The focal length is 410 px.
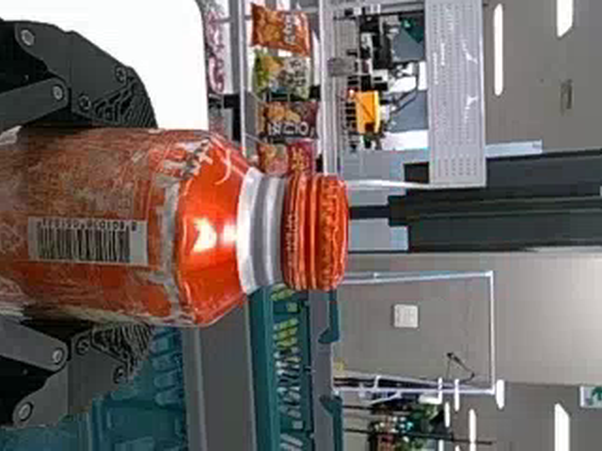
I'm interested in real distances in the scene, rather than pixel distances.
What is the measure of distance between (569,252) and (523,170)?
2.891 ft

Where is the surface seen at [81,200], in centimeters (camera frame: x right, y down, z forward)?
(-6.4, -0.7, 11.9)

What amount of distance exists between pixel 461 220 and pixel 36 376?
151.1cm

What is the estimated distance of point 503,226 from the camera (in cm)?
146.2

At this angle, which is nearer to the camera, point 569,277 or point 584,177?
point 584,177

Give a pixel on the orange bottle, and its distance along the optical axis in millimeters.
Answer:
[190, 228], 112 millimeters

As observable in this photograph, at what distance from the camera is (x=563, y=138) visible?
3.649m

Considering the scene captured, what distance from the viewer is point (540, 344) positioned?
2099mm

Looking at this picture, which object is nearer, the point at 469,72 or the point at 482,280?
the point at 469,72

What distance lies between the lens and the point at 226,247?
12.2 centimetres

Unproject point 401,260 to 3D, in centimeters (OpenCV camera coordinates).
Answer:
(55.6, 19.2, 224.5)

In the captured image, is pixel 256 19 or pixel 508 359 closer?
pixel 256 19

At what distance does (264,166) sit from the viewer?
1.492m

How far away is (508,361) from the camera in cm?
214.5

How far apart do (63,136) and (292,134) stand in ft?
4.715

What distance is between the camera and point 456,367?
218.2cm

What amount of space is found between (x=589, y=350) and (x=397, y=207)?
144.9 cm

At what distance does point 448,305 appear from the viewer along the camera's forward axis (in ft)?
7.207
